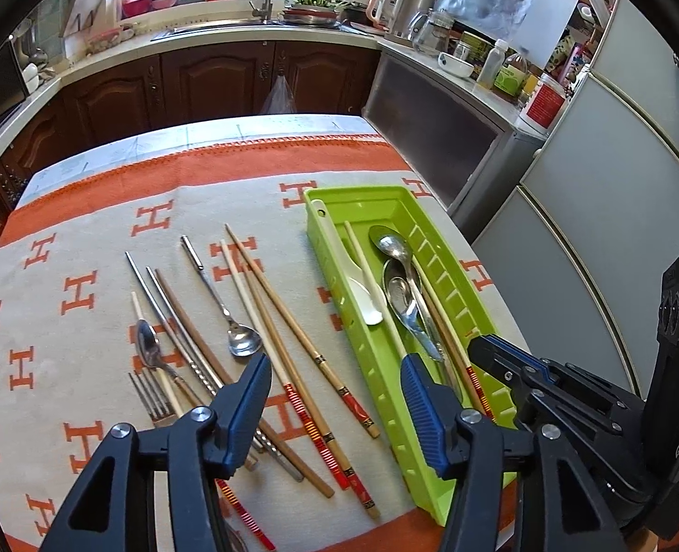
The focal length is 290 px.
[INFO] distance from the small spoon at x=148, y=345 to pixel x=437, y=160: 77.3 centimeters
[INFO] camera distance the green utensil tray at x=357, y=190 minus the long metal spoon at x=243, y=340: 7.3 centimeters
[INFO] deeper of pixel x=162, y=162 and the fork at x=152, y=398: pixel x=162, y=162
